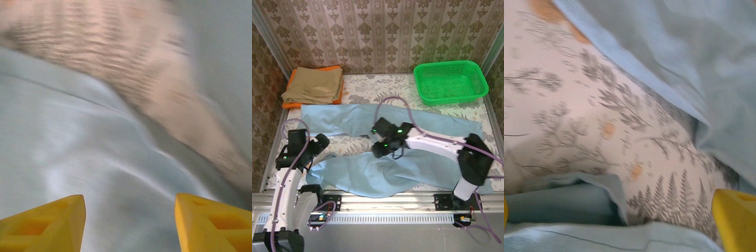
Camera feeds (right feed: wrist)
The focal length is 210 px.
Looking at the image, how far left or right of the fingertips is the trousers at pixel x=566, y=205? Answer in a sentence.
Compared with the fingertips, the trousers at pixel x=566, y=205 sit off to the side by 0.036 meters left.
